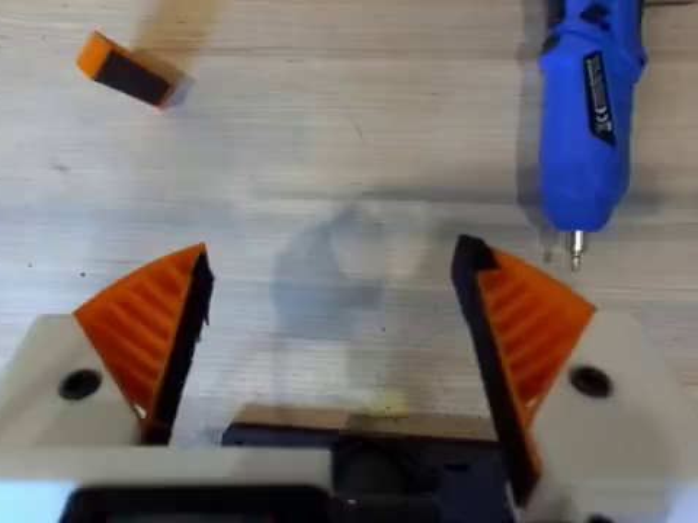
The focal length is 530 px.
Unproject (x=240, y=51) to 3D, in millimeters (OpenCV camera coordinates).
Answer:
(-74, -144, 359)

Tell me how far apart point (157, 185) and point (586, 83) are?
27.6cm

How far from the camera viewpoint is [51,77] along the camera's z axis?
1.195 feet

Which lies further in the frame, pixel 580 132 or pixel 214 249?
pixel 214 249

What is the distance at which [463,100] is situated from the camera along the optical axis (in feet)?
1.162

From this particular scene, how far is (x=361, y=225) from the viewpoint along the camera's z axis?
359 millimetres

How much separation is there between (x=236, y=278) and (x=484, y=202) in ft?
0.572

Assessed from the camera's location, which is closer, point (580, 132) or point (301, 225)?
point (580, 132)

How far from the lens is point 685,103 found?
1.146 feet

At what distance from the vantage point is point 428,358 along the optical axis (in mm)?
360

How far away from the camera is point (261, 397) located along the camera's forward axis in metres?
0.365

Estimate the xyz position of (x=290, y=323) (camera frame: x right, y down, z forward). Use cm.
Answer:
(-4.0, 4.2, 36.3)

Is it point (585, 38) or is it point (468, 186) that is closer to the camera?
point (585, 38)

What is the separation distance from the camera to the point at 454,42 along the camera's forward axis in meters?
0.353

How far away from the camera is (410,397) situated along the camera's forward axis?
361mm

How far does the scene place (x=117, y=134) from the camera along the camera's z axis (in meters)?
0.364

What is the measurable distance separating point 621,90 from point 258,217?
0.231 m

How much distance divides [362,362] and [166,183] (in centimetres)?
18.3

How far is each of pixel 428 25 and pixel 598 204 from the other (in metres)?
0.159

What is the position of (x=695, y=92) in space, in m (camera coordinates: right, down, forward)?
(0.220, -0.108, 0.349)

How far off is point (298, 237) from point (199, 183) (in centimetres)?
7.8
